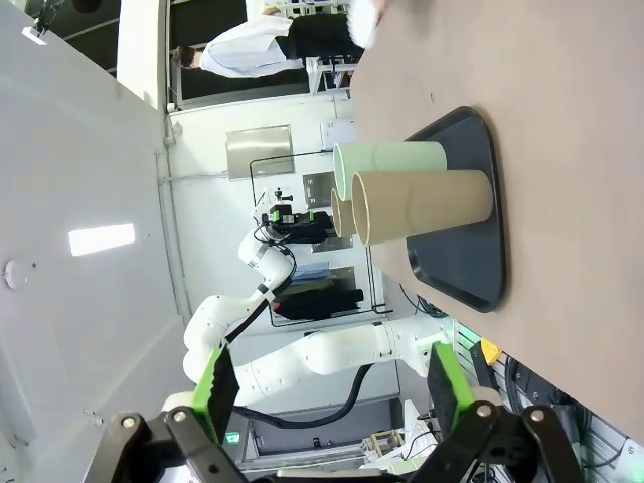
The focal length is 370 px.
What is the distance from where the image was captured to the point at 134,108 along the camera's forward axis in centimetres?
335.7

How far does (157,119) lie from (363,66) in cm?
401.5

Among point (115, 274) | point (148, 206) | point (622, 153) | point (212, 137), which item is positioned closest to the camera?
point (622, 153)

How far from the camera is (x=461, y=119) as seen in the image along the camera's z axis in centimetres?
43.1

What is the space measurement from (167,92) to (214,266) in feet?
7.74

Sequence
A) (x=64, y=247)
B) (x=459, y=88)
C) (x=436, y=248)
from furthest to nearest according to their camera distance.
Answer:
(x=64, y=247)
(x=436, y=248)
(x=459, y=88)

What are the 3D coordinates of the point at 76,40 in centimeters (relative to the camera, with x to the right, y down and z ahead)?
(-340.6, -284.6, 350.7)

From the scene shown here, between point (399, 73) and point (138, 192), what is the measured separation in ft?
11.48

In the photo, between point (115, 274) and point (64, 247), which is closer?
point (64, 247)

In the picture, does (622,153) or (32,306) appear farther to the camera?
(32,306)

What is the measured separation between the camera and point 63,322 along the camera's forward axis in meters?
1.96

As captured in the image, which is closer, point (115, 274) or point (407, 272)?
point (407, 272)

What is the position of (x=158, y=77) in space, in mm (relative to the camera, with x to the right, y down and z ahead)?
(-2104, -2142, 3841)

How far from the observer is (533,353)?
348mm

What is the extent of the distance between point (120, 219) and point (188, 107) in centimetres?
199.3

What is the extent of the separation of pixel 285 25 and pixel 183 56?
83.8 cm

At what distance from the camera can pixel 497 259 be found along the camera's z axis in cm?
39.8

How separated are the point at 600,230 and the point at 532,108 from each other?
0.14 metres

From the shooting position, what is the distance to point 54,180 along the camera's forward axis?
201.7cm

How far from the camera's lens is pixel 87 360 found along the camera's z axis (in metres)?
2.13

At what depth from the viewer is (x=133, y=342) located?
2.88m

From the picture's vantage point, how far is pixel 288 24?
6.615 ft

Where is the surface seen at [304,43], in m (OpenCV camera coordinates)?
(-0.156, -1.361, 2.136)
